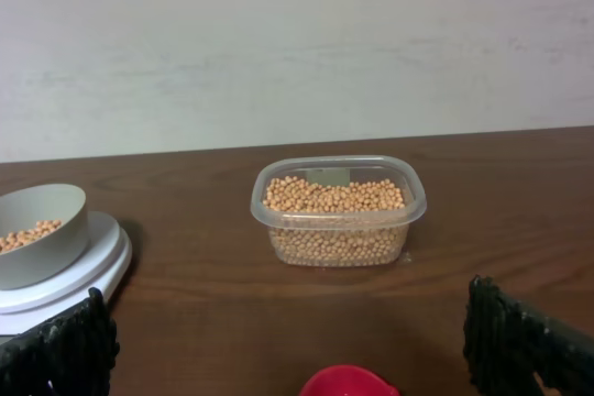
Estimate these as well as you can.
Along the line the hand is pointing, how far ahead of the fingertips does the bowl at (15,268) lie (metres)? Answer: 0.162 m.
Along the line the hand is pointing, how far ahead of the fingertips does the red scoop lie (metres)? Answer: 0.080 m.
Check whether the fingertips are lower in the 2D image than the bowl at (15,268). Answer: Yes.
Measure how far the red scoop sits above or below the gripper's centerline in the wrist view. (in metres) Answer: 0.122 m down.
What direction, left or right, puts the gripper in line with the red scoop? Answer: Right.
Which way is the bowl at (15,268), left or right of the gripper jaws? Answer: Left.
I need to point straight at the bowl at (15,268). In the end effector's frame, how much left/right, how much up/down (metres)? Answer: 0.215 m left, then 0.101 m down.
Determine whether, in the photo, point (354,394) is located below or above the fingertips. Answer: Below.
